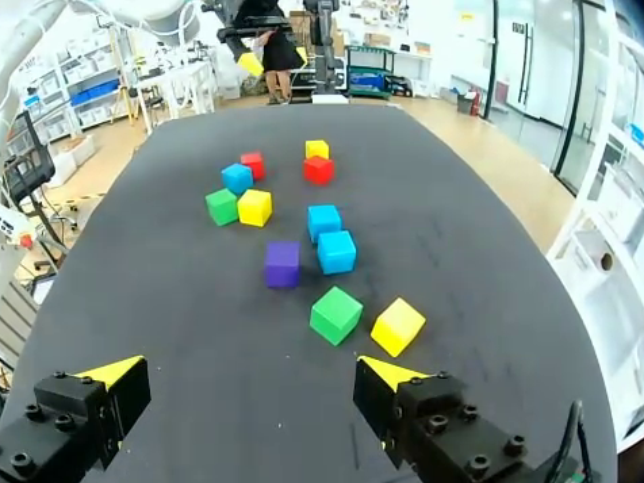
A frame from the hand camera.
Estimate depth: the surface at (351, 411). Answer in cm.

18.5

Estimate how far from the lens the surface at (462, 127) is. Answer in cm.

316.2

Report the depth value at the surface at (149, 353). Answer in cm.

20.0

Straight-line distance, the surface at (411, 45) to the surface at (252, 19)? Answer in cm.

483.9

